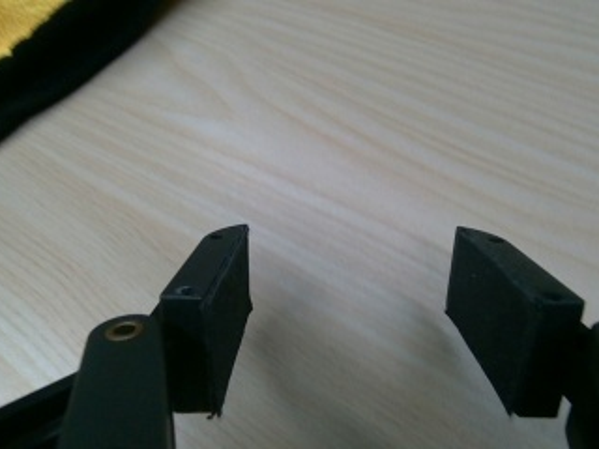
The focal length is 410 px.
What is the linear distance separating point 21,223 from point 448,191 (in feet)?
0.471

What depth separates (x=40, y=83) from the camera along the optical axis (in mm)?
166

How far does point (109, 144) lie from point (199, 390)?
0.380 ft

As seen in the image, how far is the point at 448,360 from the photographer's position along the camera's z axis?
0.359 feet

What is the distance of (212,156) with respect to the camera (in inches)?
5.87

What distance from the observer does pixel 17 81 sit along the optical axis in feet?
0.534

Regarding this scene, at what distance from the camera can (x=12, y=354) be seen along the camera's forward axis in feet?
0.375

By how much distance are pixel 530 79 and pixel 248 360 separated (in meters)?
0.156

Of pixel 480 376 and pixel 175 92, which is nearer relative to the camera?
pixel 480 376

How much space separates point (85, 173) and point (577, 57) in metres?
0.204

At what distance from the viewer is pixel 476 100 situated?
159 millimetres

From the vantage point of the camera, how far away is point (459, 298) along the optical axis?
0.089 metres

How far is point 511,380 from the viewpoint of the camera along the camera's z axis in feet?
0.229

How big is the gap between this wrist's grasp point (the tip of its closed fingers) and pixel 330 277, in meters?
0.015

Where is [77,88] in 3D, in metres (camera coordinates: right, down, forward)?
(-0.092, -0.056, 0.170)

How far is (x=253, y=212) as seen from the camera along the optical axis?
0.136 metres

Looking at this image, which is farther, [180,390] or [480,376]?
[480,376]

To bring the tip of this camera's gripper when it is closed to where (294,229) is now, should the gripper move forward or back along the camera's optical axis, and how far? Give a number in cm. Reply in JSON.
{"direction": "forward", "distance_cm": 2.0}

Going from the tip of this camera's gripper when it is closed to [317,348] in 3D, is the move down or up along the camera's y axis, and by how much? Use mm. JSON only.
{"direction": "down", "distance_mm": 28}

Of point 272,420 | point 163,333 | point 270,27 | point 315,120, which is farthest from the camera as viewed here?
point 270,27

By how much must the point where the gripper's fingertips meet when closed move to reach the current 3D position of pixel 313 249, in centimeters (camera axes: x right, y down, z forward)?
(-0.7, 0.2, 1.6)

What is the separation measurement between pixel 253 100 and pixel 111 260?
0.267 ft

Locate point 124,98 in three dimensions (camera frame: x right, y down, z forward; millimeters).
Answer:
(-71, -51, 166)

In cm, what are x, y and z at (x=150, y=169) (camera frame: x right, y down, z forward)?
(-5.3, -2.0, 14.7)

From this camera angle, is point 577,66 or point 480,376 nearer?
point 480,376

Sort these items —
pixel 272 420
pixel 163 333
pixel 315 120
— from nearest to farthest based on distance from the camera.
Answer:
pixel 163 333 < pixel 272 420 < pixel 315 120
